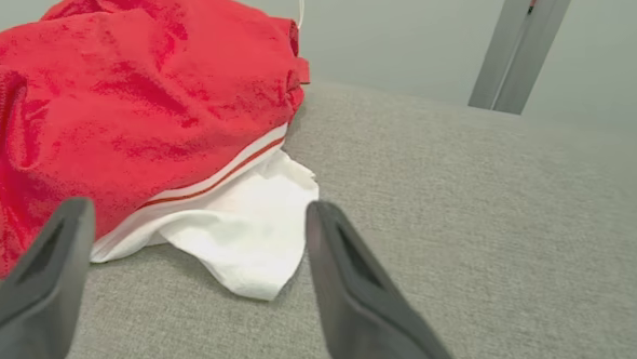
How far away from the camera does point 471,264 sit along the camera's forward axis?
0.303 meters

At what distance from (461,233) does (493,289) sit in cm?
4.4

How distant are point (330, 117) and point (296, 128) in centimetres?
3.7

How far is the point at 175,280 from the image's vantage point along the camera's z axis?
0.828ft

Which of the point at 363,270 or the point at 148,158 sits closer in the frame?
the point at 363,270

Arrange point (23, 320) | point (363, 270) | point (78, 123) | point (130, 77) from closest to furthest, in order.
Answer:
1. point (23, 320)
2. point (363, 270)
3. point (78, 123)
4. point (130, 77)

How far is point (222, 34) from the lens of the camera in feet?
1.065

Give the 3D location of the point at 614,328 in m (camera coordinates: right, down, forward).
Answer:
(0.137, 0.070, 0.284)

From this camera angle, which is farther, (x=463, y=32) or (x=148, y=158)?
(x=463, y=32)

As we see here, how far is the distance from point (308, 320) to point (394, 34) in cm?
61.8

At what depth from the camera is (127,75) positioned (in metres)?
0.292

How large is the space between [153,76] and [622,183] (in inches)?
12.84

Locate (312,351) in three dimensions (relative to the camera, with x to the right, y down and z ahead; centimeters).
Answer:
(-0.3, 7.6, 23.6)

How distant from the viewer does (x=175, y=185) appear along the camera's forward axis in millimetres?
265

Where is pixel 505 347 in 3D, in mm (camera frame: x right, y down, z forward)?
(82, 75, 260)

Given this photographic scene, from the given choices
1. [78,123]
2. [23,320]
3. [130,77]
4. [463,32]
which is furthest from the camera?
[463,32]

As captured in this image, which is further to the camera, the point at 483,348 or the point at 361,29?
the point at 361,29

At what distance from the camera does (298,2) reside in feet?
2.564

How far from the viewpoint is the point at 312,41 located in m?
0.800

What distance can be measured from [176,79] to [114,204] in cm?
8.8

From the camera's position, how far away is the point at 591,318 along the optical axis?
28.7 cm

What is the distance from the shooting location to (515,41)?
791 millimetres

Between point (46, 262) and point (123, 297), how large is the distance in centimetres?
17.0
